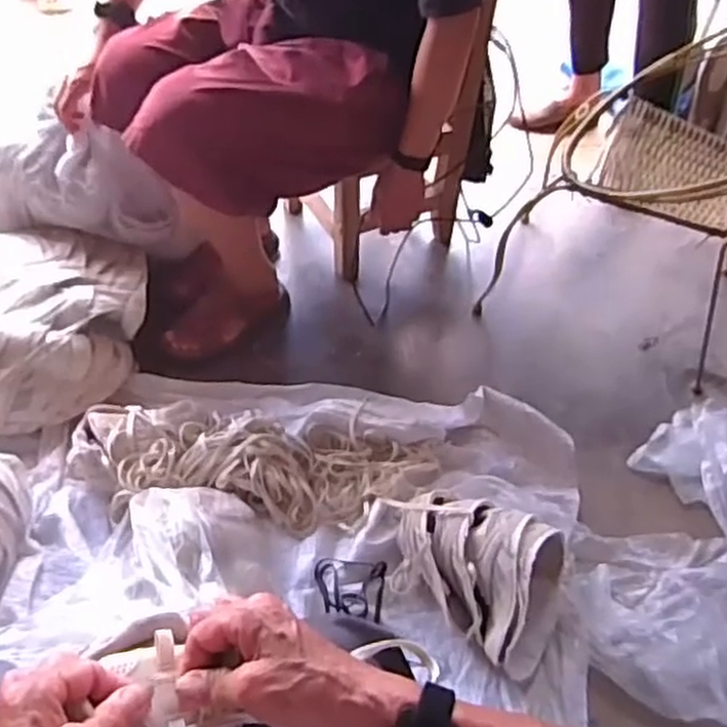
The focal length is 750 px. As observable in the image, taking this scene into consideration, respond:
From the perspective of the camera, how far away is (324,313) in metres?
1.458

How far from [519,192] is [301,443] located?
0.696 m

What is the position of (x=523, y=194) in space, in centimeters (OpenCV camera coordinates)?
(31.4, -32.4, 153.8)

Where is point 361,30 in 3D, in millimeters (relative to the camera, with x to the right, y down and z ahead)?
(-3, -491, 1201)

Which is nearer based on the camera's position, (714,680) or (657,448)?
(714,680)

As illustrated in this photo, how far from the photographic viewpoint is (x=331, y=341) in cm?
143.6

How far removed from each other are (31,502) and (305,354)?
21.27 inches

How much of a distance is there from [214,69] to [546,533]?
79.4cm

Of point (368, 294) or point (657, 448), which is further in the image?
point (368, 294)

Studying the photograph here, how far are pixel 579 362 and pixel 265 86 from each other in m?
0.783

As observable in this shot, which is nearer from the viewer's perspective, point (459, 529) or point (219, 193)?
point (459, 529)

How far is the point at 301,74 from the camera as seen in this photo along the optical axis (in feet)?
3.803

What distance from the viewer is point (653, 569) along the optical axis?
111.2cm

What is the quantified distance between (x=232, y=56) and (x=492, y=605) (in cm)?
84.7

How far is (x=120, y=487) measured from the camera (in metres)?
1.114

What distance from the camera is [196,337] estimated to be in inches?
53.92

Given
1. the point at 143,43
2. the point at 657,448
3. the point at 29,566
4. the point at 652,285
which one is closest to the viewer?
the point at 29,566

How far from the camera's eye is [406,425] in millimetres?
1256

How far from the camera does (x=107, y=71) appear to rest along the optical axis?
118.3 cm

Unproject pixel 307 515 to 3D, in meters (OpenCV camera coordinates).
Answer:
(-0.089, 0.241, 1.167)

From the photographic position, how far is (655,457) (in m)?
1.311

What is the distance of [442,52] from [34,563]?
0.953m

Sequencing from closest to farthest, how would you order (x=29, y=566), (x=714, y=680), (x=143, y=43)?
1. (x=714, y=680)
2. (x=29, y=566)
3. (x=143, y=43)
